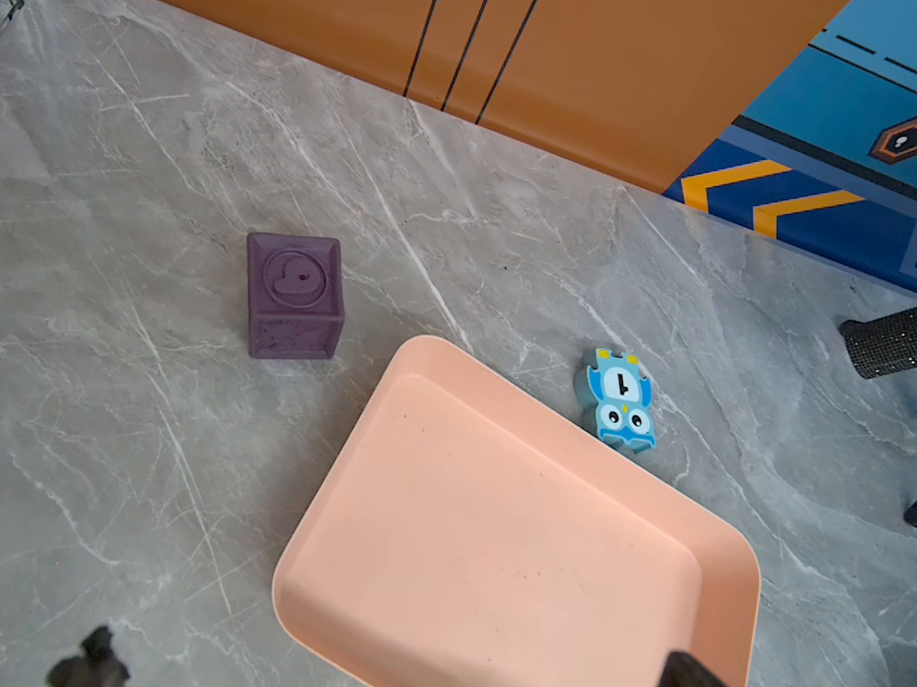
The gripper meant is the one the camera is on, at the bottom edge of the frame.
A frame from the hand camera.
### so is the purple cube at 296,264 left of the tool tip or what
Yes.

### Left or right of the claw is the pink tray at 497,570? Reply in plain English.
The answer is right.

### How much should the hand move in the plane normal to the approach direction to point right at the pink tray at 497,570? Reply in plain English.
In the end effector's frame, pointing the fingers straight at the pink tray at 497,570 calls for a shift of 6.3 cm right and 17.0 cm down.

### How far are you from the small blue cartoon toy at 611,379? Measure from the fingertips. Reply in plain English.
34.6 cm from the fingertips.

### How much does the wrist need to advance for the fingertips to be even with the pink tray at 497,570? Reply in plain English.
19.2 cm forward.

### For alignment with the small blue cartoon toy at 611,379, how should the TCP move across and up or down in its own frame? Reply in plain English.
Move the gripper 15.7 cm right and 9.6 cm down.

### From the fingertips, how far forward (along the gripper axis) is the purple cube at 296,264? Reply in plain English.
Close to 25.7 cm.

